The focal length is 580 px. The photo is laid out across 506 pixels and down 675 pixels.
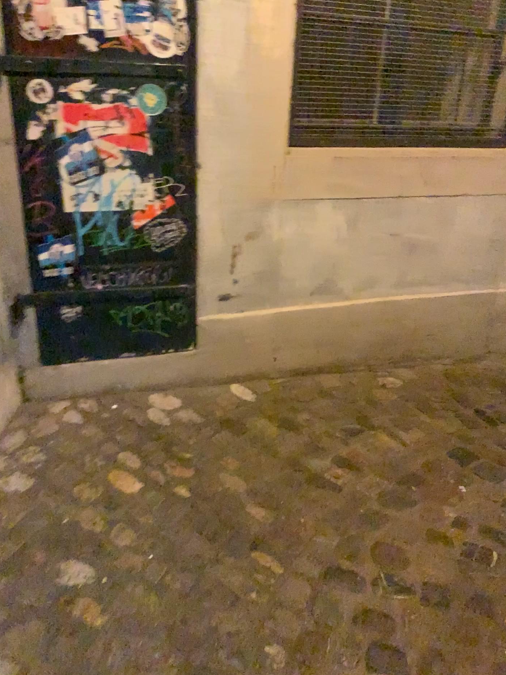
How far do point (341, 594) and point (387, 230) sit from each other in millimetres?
1459

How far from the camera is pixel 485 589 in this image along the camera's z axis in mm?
1509

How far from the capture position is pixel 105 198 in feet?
6.37

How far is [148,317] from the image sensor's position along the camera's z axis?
216 cm

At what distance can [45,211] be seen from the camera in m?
1.90

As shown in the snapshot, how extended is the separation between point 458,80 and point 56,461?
2196 mm

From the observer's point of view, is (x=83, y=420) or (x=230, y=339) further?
(x=230, y=339)

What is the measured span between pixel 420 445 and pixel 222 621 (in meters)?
1.02

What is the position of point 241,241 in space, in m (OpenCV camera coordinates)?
(-0.05, -0.36, 2.18)

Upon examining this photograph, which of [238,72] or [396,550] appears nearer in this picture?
[396,550]

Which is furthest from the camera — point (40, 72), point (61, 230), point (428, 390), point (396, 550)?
point (428, 390)

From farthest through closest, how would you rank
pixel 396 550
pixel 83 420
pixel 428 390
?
pixel 428 390
pixel 83 420
pixel 396 550

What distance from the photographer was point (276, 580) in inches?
60.1

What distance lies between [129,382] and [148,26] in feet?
4.04

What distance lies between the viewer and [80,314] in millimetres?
2069

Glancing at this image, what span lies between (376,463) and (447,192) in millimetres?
1187

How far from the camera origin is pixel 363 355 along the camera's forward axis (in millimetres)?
2575

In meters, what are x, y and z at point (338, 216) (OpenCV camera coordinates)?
(0.34, -0.48, 2.29)

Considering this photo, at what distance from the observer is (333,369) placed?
2.54 m

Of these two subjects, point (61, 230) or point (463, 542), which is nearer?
point (463, 542)

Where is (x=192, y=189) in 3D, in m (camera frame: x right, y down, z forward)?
(-0.21, -0.52, 2.04)

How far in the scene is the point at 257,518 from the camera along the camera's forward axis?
173 cm

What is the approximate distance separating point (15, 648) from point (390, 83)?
2.29 m
